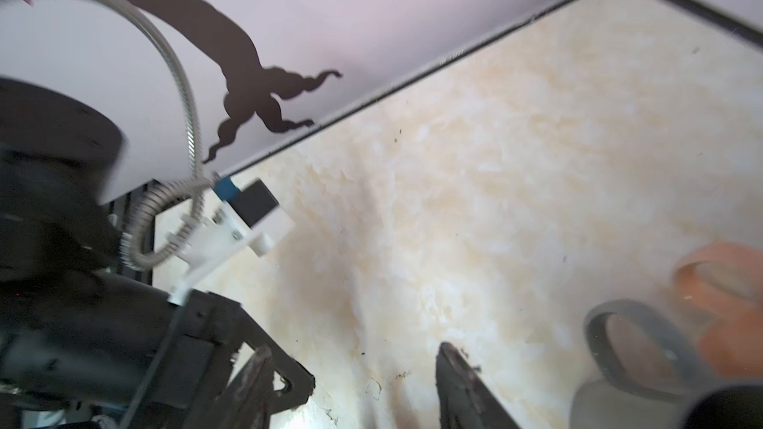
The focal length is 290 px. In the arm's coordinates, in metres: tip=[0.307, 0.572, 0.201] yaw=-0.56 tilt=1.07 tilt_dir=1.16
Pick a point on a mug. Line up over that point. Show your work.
Mug: pixel (636, 424)
Spot straight below the gripper: (403, 382)
Offset right in the picture ≈ 0.115 m
Offset up in the picture ≈ -0.020 m
Picture right, in the arm's axes = (cos(yaw), sin(yaw)) = (cos(-0.56), sin(-0.56)) = (0.847, -0.531)
Picture up, in the arm's axes = (-sin(yaw), cos(yaw)) = (0.531, 0.847)
Move = offset right * picture right + offset up * picture up = 0.115 * (0.847, -0.531) + (-0.020) * (0.531, 0.847) = (0.087, -0.078) m
Target = tip + move = (0.307, 0.572) + (0.087, -0.078) = (0.394, 0.494) m
Distance to move = sqrt(0.087^2 + (-0.078)^2) = 0.117 m
Already lined up (within 0.02 m)? 0.117 >= 0.02, so no
